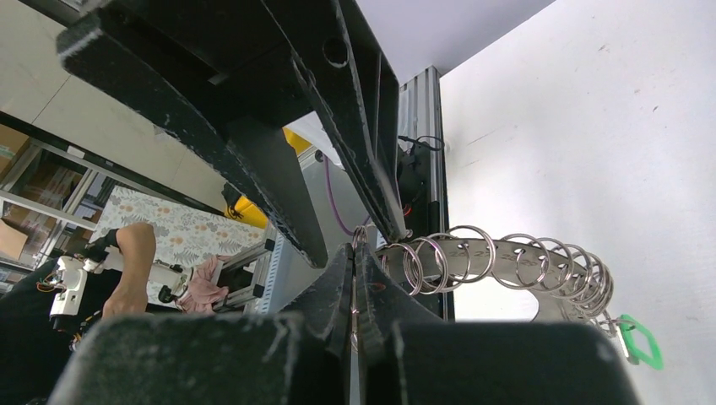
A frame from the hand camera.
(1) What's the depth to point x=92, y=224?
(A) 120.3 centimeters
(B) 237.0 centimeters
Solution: (B)
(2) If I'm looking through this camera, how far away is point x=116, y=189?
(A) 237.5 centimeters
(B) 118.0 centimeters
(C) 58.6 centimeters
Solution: (A)
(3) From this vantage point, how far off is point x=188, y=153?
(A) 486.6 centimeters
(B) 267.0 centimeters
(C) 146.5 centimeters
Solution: (B)
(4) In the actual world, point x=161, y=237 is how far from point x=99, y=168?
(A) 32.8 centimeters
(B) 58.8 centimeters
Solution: (B)
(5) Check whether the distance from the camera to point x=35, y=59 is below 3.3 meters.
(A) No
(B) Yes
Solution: (B)
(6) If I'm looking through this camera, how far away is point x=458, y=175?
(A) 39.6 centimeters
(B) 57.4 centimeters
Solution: (B)
